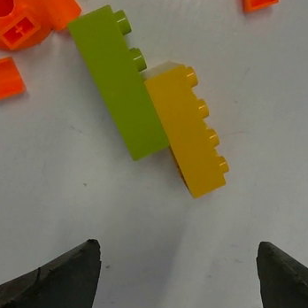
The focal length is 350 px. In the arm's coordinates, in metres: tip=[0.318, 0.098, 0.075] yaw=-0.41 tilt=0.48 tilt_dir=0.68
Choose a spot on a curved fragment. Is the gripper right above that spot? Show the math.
Curved fragment: at (1, 76)
Going straight down, the gripper lands at: (155, 187)
Gap right in the image ≈ -0.071 m
Gap up in the image ≈ 0.065 m
Image right, in the arm's axes = (cos(yaw), sin(yaw)) = (cos(-0.41), sin(-0.41)) = (0.917, -0.399)
Image up, in the arm's axes = (-sin(yaw), cos(yaw)) = (0.399, 0.917)
Move = gap right × image right + gap up × image up = -0.071 × (0.917, -0.399) + 0.065 × (0.399, 0.917) = (-0.039, 0.088) m
New position = tip + move = (0.318, 0.098) + (-0.039, 0.088) = (0.279, 0.186) m
Distance to move = √((-0.039)² + 0.088²) = 0.096 m
Lined up (within 0.02 m)? 0.096 ≥ 0.02, so no
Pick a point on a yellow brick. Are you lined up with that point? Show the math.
Yellow brick: at (187, 128)
Going straight down, the gripper lands at: (155, 187)
Gap right in the image ≈ 0.012 m
Gap up in the image ≈ 0.042 m
Image right, in the arm's axes = (cos(yaw), sin(yaw)) = (cos(-0.41), sin(-0.41)) = (0.917, -0.399)
Image up, in the arm's axes = (-sin(yaw), cos(yaw)) = (0.399, 0.917)
Move = gap right × image right + gap up × image up = 0.012 × (0.917, -0.399) + 0.042 × (0.399, 0.917) = (0.028, 0.034) m
New position = tip + move = (0.318, 0.098) + (0.028, 0.034) = (0.346, 0.132) m
Distance to move = √(0.028² + 0.034²) = 0.044 m
Lined up (within 0.02 m)? 0.044 ≥ 0.02, so no
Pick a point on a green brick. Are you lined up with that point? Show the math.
Green brick: at (121, 83)
Going straight down, the gripper lands at: (155, 187)
Gap right in the image ≈ -0.017 m
Gap up in the image ≈ 0.064 m
Image right, in the arm's axes = (cos(yaw), sin(yaw)) = (cos(-0.41), sin(-0.41)) = (0.917, -0.399)
Image up, in the arm's axes = (-sin(yaw), cos(yaw)) = (0.399, 0.917)
Move = gap right × image right + gap up × image up = -0.017 × (0.917, -0.399) + 0.064 × (0.399, 0.917) = (0.010, 0.065) m
New position = tip + move = (0.318, 0.098) + (0.010, 0.065) = (0.328, 0.163) m
Distance to move = √(0.010² + 0.065²) = 0.066 m
Lined up (within 0.02 m)? 0.066 ≥ 0.02, so no
